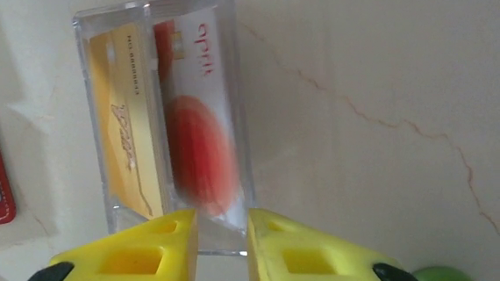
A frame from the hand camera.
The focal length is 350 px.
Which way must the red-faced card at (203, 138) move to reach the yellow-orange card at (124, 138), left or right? left
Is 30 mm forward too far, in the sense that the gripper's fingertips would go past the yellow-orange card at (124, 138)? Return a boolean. false
